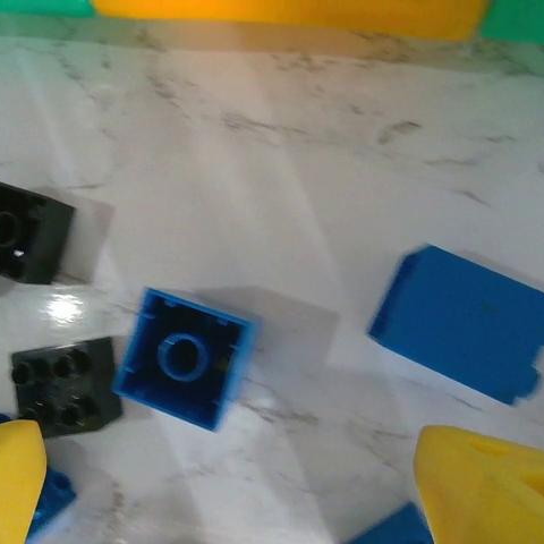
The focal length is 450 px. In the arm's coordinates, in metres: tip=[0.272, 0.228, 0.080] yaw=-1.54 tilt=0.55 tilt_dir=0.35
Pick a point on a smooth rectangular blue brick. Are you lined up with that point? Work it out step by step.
Smooth rectangular blue brick: pixel (58, 495)
Spot straight below the gripper: (267, 393)
Error right in the picture ≈ -0.073 m
Error up in the picture ≈ -0.037 m
Picture right, in the arm's axes = (cos(yaw), sin(yaw)) = (cos(-1.54), sin(-1.54)) = (0.031, -1.000)
Picture up, in the arm's axes = (-sin(yaw), cos(yaw)) = (1.000, 0.031)
Move = error right × picture right + error up × picture up = -0.073 × (0.031, -1.000) + (-0.037) × (1.000, 0.031) = (-0.039, 0.072) m
Target = tip + move = (0.272, 0.228) + (-0.039, 0.072) = (0.233, 0.300) m
Length of the move = √((-0.039)² + 0.072²) = 0.082 m
Lined up (within 0.02 m)? 0.082 ≥ 0.02, so no
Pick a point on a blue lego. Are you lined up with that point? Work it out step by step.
Blue lego: pixel (456, 316)
Spot straight below the gripper: (267, 393)
Error right in the picture ≈ 0.056 m
Error up in the picture ≈ 0.028 m
Picture right, in the arm's axes = (cos(yaw), sin(yaw)) = (cos(-1.54), sin(-1.54)) = (0.031, -1.000)
Picture up, in the arm's axes = (-sin(yaw), cos(yaw)) = (1.000, 0.031)
Move = error right × picture right + error up × picture up = 0.056 × (0.031, -1.000) + 0.028 × (1.000, 0.031) = (0.030, -0.055) m
Target = tip + move = (0.272, 0.228) + (0.030, -0.055) = (0.302, 0.173) m
Length of the move = √(0.030² + (-0.055)²) = 0.063 m
Lined up (within 0.02 m)? 0.063 ≥ 0.02, so no
